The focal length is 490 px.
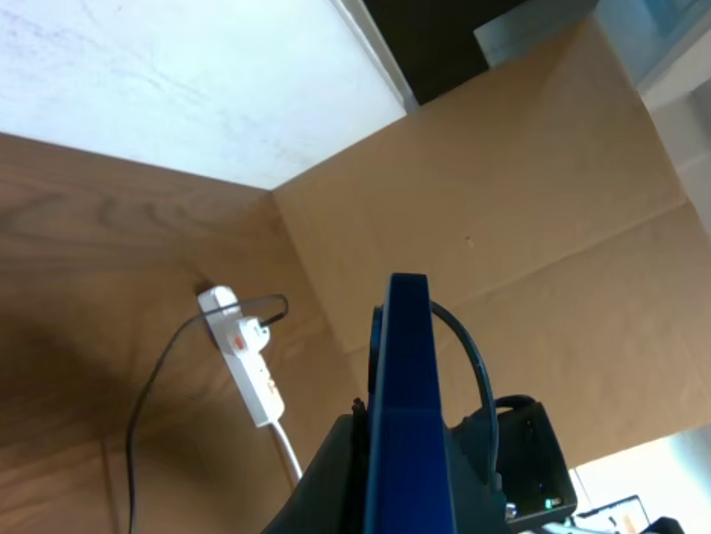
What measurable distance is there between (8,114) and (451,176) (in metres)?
0.74

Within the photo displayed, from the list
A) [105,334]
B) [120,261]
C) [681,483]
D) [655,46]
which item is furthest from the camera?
[681,483]

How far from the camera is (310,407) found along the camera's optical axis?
2.867ft

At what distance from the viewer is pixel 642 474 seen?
117.65 inches

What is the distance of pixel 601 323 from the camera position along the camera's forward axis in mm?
932

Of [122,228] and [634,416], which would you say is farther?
[634,416]

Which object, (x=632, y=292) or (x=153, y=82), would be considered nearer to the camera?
(x=153, y=82)

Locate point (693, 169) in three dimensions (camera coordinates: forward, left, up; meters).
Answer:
(2.967, -2.159, 0.625)

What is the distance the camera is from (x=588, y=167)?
0.92m

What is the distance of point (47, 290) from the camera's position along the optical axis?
498 mm

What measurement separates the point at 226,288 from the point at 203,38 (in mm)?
350

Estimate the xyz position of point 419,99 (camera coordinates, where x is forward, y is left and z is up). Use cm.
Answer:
(103.6, -13.6, 35.4)

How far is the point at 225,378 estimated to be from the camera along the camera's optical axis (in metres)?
0.69

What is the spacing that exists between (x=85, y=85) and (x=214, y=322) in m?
0.33

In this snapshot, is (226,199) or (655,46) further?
(655,46)

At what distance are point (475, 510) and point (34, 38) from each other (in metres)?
0.51

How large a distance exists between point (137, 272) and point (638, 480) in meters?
3.43

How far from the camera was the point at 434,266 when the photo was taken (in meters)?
1.03

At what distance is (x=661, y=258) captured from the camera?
2.920 feet

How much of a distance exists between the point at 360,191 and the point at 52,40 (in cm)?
70.0

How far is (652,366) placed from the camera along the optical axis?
0.91 meters

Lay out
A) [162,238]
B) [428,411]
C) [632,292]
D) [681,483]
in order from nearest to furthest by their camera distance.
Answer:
[428,411] → [162,238] → [632,292] → [681,483]

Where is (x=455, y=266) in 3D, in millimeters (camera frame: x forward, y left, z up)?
(1019, -211, 1)
